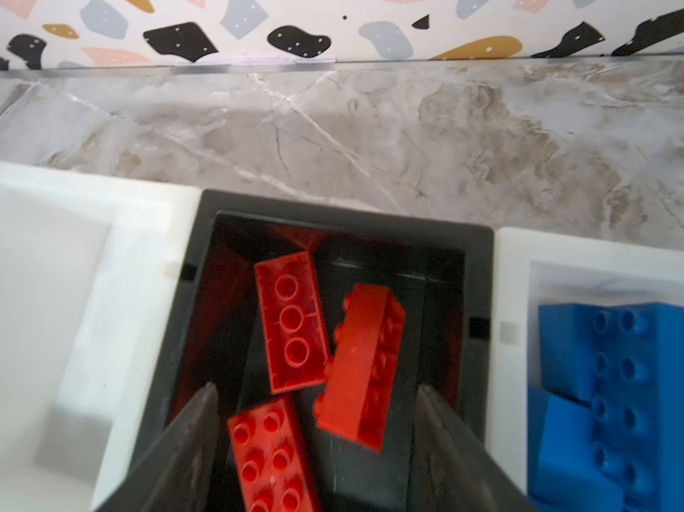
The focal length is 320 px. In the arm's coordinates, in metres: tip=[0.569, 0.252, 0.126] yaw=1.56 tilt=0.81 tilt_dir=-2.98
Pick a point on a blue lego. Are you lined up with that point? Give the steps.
Blue lego: pixel (648, 350)
Spot straight below the gripper: (331, 384)
Error right in the image ≈ 0.116 m
Error up in the image ≈ 0.012 m
Image right, in the arm's axes = (cos(yaw), sin(yaw)) = (cos(1.56), sin(1.56)) = (0.011, 1.000)
Image up, in the arm's axes = (-sin(yaw), cos(yaw)) = (-1.000, 0.011)
Move = error right × image right + error up × image up = 0.116 × (0.011, 1.000) + 0.012 × (-1.000, 0.011) = (-0.011, 0.116) m
Goal = tip + move = (0.569, 0.252) + (-0.011, 0.116) = (0.558, 0.368) m
Length of the move = √((-0.011)² + 0.116²) = 0.117 m
Lined up (within 0.02 m)? 0.117 ≥ 0.02, so no
